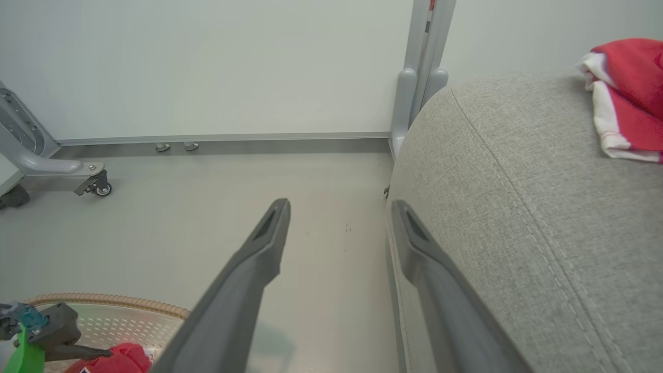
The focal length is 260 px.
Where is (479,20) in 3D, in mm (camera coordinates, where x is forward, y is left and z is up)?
(454, -271, 304)

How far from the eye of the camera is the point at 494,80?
0.248 metres

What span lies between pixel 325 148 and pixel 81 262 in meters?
0.580

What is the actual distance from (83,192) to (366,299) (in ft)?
2.166

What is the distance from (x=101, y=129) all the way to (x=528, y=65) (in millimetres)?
997

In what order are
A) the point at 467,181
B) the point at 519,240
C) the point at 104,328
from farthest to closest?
the point at 104,328
the point at 467,181
the point at 519,240

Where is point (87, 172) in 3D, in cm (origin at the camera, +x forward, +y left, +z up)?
(56.0, 56.1, 3.2)

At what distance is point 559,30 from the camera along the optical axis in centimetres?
45.4

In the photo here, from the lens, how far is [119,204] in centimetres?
57.5

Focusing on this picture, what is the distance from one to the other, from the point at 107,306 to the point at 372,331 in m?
0.350

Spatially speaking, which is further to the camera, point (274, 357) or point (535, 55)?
point (535, 55)

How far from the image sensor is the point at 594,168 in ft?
0.476

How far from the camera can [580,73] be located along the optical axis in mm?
226

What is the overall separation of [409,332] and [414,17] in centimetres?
50.7

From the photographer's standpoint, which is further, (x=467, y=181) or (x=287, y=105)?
(x=287, y=105)

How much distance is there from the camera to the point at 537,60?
0.495 m

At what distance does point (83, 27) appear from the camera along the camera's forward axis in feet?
1.498

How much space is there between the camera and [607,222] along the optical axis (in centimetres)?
12.4

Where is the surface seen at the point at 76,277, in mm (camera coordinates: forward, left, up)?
(449, 477, -171)

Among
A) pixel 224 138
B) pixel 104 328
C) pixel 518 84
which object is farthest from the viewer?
pixel 224 138

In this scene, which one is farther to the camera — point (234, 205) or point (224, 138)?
point (224, 138)

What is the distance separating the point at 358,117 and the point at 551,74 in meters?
0.403

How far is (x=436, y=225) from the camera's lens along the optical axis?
8.03 inches
